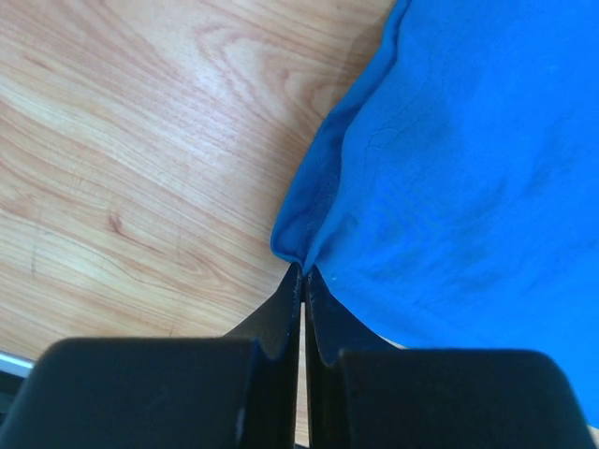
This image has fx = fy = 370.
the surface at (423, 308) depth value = 168 mm
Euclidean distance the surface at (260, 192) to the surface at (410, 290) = 79 mm
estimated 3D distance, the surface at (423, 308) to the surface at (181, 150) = 125 mm
